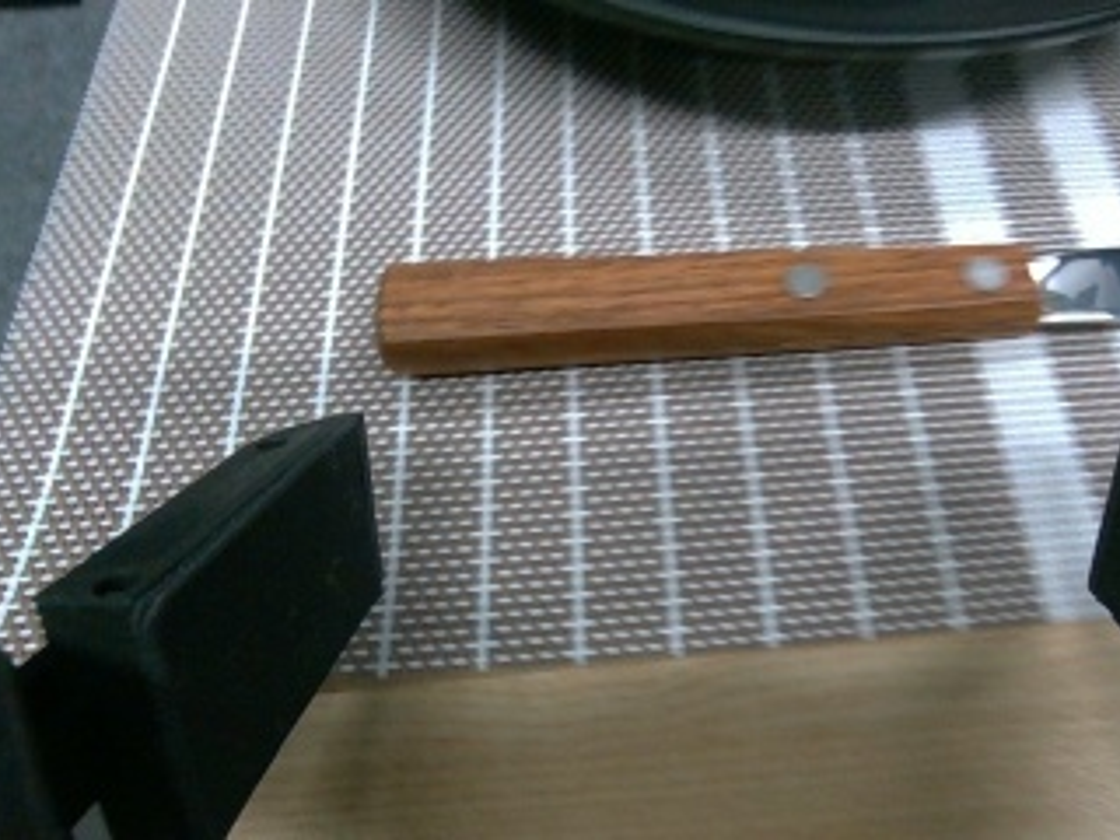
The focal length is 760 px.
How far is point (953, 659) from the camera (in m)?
0.099
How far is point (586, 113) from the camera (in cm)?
13.7
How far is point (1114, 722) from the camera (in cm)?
9.6
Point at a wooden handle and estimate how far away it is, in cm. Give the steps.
Position in the image: (477, 316)
Edge pixels: (378, 321), (1035, 290)
Size in the image = sqrt((1035 - 378)^2 + (321 - 290)^2) = 658 px
True size ≈ 9.5 cm
Distance = focal length * true size / size in the image = 760 * 9.5 / 658 = 11.0 cm
